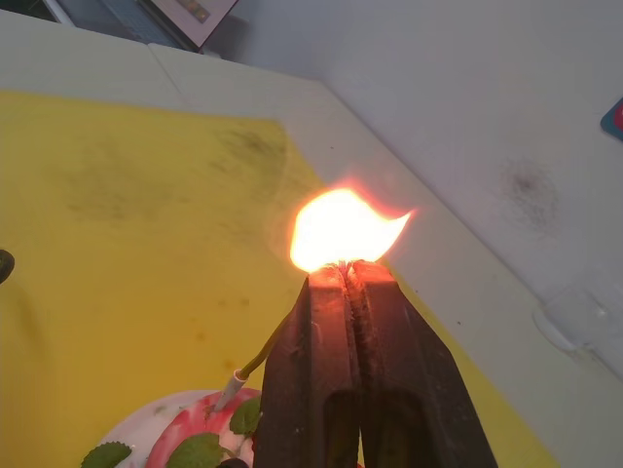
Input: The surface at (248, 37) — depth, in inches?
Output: Roughly 40.0in.
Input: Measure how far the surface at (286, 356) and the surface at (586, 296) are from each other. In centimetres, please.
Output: I'd say 57.2cm.
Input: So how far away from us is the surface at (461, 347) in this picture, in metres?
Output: Somewhere near 0.397m.
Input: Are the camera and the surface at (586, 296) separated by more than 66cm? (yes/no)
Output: No
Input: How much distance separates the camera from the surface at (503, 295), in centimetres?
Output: 52.8cm from the camera.
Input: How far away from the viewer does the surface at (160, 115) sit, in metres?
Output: I'd estimate 0.416m.
